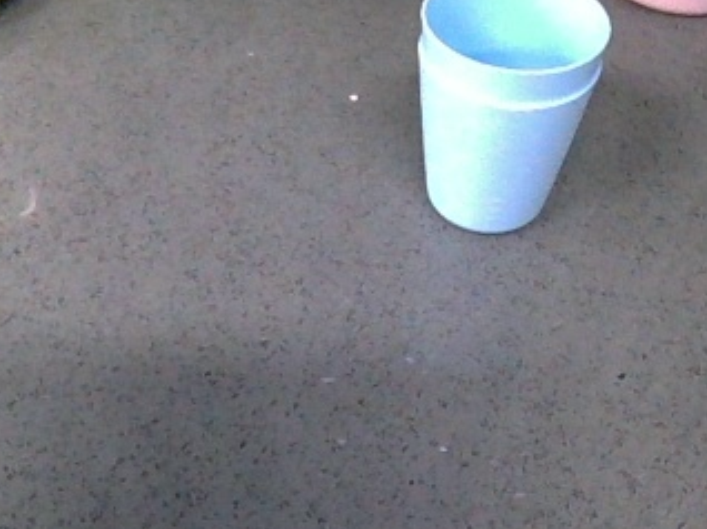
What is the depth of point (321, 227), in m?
0.416
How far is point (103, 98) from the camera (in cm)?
48.4
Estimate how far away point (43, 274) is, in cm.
40.0
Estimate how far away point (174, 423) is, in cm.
34.8
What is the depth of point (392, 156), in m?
0.453
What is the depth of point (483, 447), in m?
0.346
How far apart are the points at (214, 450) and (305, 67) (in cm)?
25.1
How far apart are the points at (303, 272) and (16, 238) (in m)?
0.138
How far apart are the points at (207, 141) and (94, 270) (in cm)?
10.1
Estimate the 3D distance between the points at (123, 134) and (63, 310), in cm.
12.0
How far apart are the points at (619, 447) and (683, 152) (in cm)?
19.3
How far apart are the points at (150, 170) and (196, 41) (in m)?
0.116
